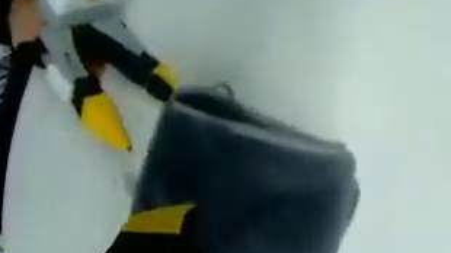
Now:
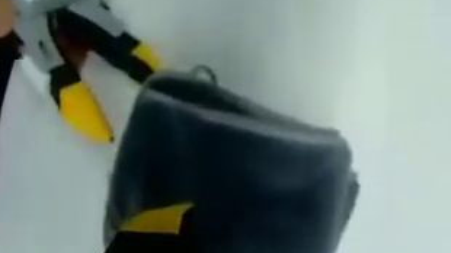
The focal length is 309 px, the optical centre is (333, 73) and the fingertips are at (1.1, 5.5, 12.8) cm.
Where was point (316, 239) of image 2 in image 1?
[320, 240]
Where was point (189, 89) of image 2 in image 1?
[213, 103]
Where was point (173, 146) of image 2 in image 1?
[197, 155]
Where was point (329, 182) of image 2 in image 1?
[334, 189]
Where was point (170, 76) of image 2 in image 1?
[195, 91]
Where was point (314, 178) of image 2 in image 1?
[321, 184]
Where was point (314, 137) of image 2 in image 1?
[322, 148]
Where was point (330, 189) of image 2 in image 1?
[335, 195]
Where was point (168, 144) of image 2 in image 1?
[192, 153]
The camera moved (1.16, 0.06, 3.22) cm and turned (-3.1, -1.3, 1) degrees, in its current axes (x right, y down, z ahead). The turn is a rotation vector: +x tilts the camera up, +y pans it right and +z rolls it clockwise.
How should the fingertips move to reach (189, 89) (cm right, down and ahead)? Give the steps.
Same point in image 1: (213, 103)
Lens distortion: too large to triangulate
Depth by eye ≈ 21.8 cm
Right of the camera ≈ -11.0 cm
Down from the camera ≈ 1.2 cm
From the fingertips = (right, down, depth) - fingertips = (-11.0, 1.2, 21.8) - (1.1, 5.5, 12.8) = (-12.1, -4.3, 9.0) cm
Between the fingers? no
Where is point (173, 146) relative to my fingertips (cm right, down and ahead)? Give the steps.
Same point in image 1: (197, 155)
Lens distortion: too large to triangulate
Depth by eye ≈ 19.2 cm
Right of the camera ≈ -11.2 cm
Down from the camera ≈ 5.1 cm
From the fingertips = (right, down, depth) - fingertips = (-11.2, 5.1, 19.2) - (1.1, 5.5, 12.8) = (-12.3, -0.4, 6.4) cm
Between the fingers? no
